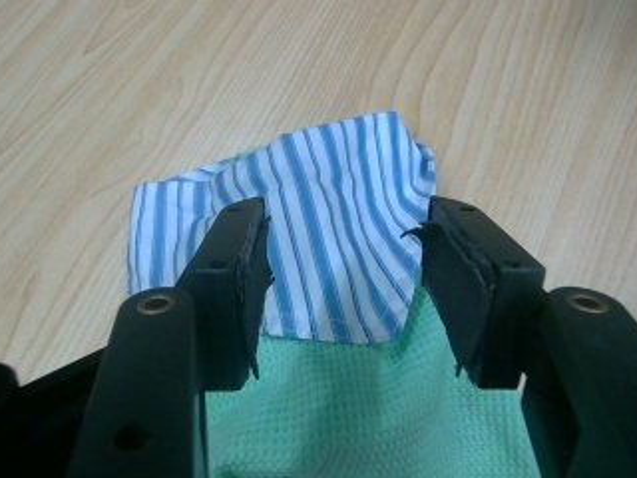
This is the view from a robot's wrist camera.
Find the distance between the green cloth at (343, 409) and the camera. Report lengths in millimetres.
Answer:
122 millimetres
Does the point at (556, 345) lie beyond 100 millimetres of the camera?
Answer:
no
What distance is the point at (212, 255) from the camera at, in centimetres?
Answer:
8.4 centimetres
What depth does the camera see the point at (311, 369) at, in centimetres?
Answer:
12.8 centimetres
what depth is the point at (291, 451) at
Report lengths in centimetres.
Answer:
11.3 centimetres
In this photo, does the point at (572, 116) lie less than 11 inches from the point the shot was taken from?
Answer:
yes
